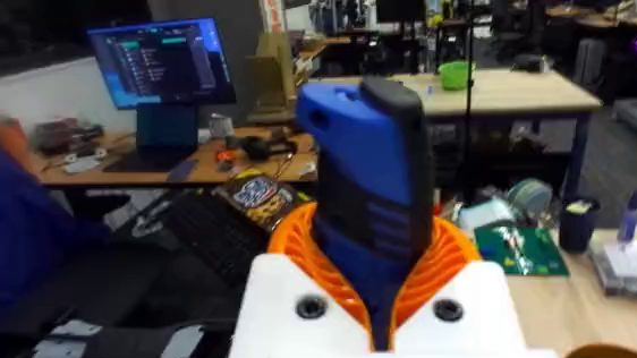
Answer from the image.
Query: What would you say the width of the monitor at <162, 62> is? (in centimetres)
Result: 35.4 centimetres
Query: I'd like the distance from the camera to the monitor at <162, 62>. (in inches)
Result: 72.5 inches
